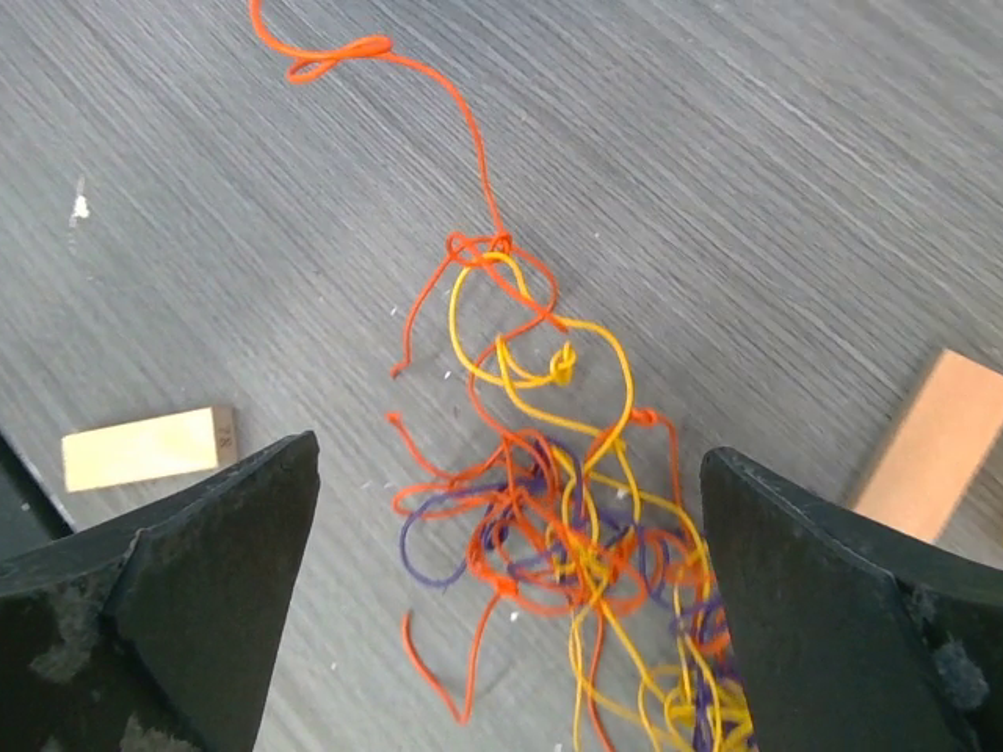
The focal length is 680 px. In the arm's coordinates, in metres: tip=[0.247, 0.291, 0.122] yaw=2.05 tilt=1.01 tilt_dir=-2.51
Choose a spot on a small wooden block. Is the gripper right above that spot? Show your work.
Small wooden block: at (171, 445)
Spot straight below the gripper: (576, 456)
Error right in the image ≈ -0.165 m
Error up in the image ≈ 0.003 m
Image right, in the arm's axes = (cos(yaw), sin(yaw)) = (cos(2.05), sin(2.05)) = (-0.461, 0.887)
Image up, in the arm's axes = (-sin(yaw), cos(yaw)) = (-0.887, -0.461)
Move = error right * image right + error up * image up = -0.165 * (-0.461, 0.887) + 0.003 * (-0.887, -0.461) = (0.073, -0.148) m
Target = tip + move = (0.247, 0.291) + (0.073, -0.148) = (0.320, 0.143) m
Distance to move = sqrt(0.073^2 + (-0.148)^2) = 0.165 m
Lined up (within 0.02 m)? 0.165 >= 0.02, so no
